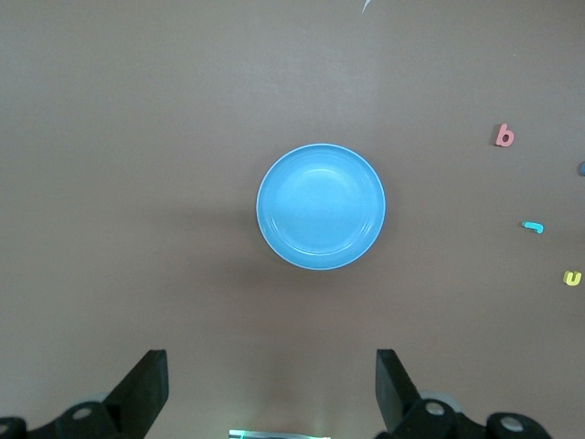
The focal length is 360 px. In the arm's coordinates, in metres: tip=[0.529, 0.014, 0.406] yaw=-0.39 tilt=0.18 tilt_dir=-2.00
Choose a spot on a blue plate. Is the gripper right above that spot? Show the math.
Blue plate: at (320, 203)
Where the gripper would land: (290, 195)
Offset right in the image: about 0.047 m
Offset up in the image: about -0.014 m
Image right, in the arm's axes = (cos(yaw), sin(yaw)) = (cos(-0.39), sin(-0.39)) = (0.925, -0.380)
Image up, in the arm's axes = (-sin(yaw), cos(yaw)) = (0.380, 0.925)
Move = offset right * image right + offset up * image up = 0.047 * (0.925, -0.380) + (-0.014) * (0.380, 0.925) = (0.038, -0.031) m
Goal = tip + move = (0.529, 0.014) + (0.038, -0.031) = (0.567, -0.017) m
Length of the move = sqrt(0.038^2 + (-0.031)^2) = 0.049 m
Lined up (within 0.02 m)? 0.049 >= 0.02, so no
